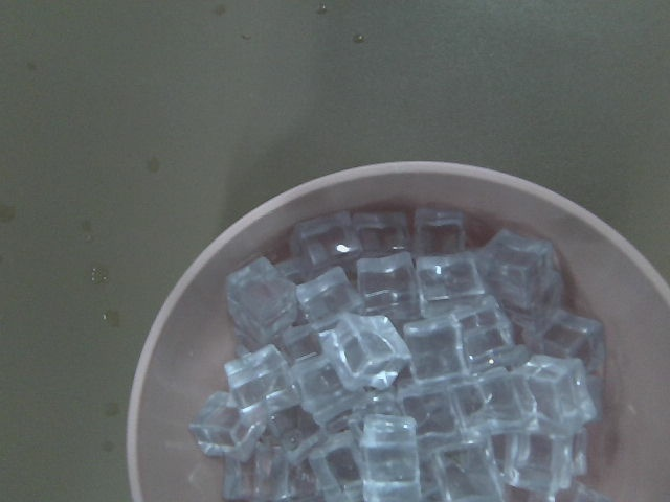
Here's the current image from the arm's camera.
Say the depth of the spot at pixel (193, 78).
[A] 6 cm
[B] 12 cm
[C] 26 cm
[C]
Guess how far the spot at pixel (432, 81) is from the lens.
[A] 42 cm
[B] 25 cm
[B]
What's the z-distance of the spot at pixel (187, 363) from the camera?
[A] 30 cm
[B] 20 cm
[C] 8 cm
[D] 13 cm
[B]
Pick the nearer of the spot at pixel (291, 268) and the spot at pixel (118, 377).
[A] the spot at pixel (291, 268)
[B] the spot at pixel (118, 377)
[A]
Find the distance between the spot at pixel (328, 213) and the camera.
[A] 20 cm
[B] 12 cm
[A]
